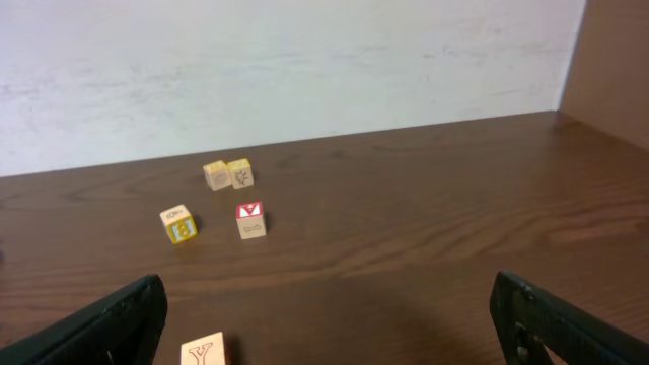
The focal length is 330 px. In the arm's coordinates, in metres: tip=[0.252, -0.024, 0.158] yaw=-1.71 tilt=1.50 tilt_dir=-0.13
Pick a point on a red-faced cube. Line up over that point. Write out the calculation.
Red-faced cube: at (249, 219)
Going straight down, the gripper lands: below the picture
Error right in the picture ≈ -0.096 m
Error up in the picture ≈ 0.236 m
Picture right, in the arm's axes = (cos(yaw), sin(yaw)) = (cos(-1.71), sin(-1.71)) = (-0.139, -0.990)
Picture up, in the arm's axes = (-sin(yaw), cos(yaw)) = (0.990, -0.139)
Move = error right · picture right + error up · picture up = -0.096 · (-0.139, -0.990) + 0.236 · (0.990, -0.139) = (0.247, 0.062) m
New position = tip + move = (0.252, -0.024) + (0.247, 0.062) = (0.499, 0.038) m
Distance to move = √(0.247² + 0.062²) = 0.255 m
Lined up to begin with (within 0.02 m)? 0.255 ≥ 0.02, so no
